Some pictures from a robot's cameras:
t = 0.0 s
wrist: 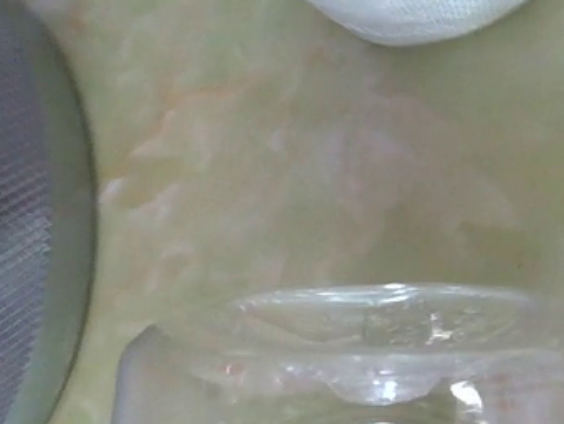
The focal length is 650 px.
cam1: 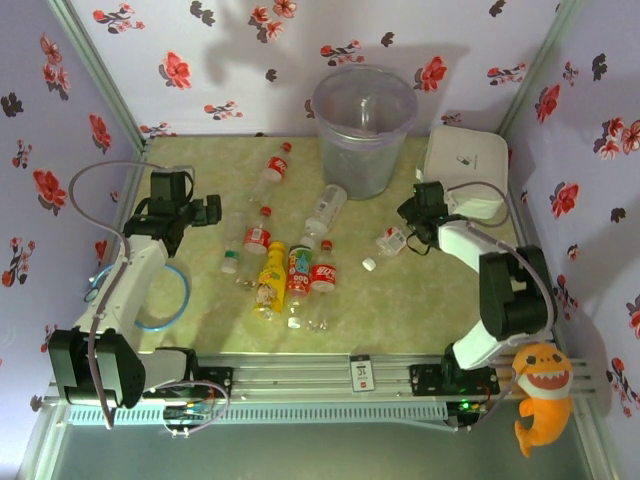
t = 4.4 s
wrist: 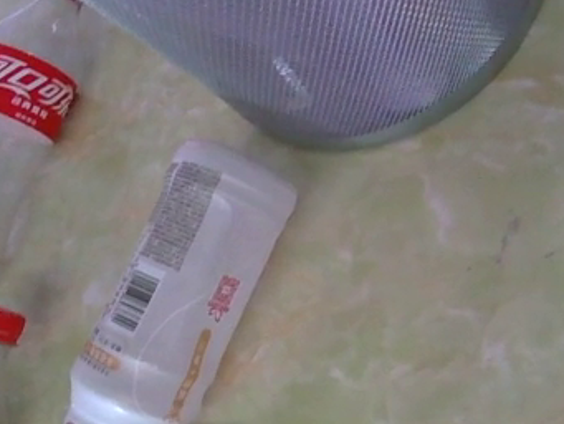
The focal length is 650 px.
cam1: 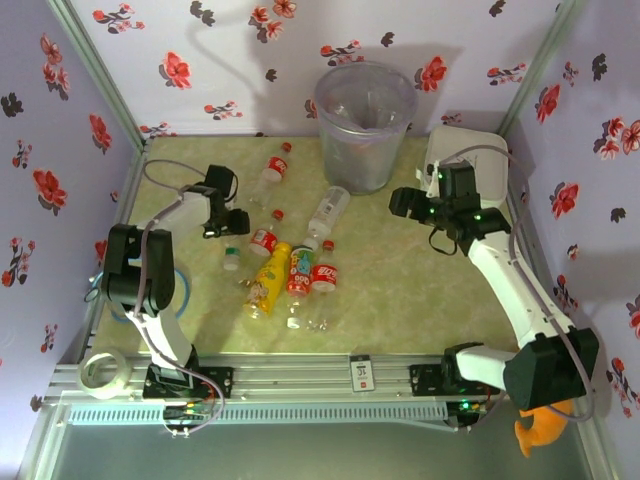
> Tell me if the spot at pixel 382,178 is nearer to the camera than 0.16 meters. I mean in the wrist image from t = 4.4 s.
No
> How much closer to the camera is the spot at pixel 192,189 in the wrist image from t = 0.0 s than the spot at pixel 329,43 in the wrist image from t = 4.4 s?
0.062 meters
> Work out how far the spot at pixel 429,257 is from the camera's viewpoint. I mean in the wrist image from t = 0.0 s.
Approx. 0.153 meters
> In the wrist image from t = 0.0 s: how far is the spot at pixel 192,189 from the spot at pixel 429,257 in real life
Approx. 0.080 meters
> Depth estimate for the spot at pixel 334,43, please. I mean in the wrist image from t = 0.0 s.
Approx. 0.177 meters
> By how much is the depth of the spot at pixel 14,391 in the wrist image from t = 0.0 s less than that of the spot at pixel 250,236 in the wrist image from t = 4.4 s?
0.117 meters
